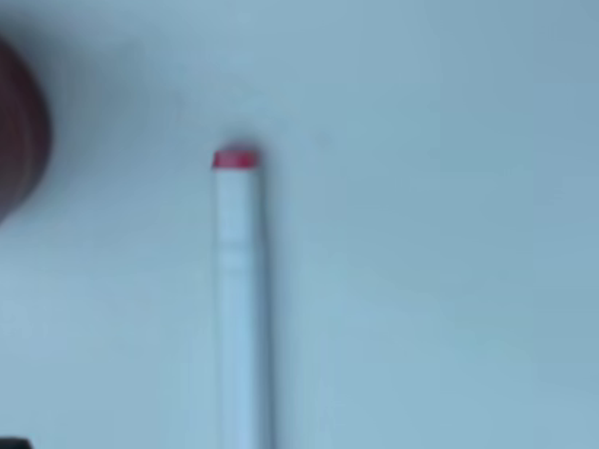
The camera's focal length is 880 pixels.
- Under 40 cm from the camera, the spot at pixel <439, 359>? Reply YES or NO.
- YES
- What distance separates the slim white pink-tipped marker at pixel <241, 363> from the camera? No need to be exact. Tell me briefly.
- Its depth is about 28 cm.
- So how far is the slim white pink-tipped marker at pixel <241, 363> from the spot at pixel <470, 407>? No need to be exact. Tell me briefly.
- Just about 8 cm.
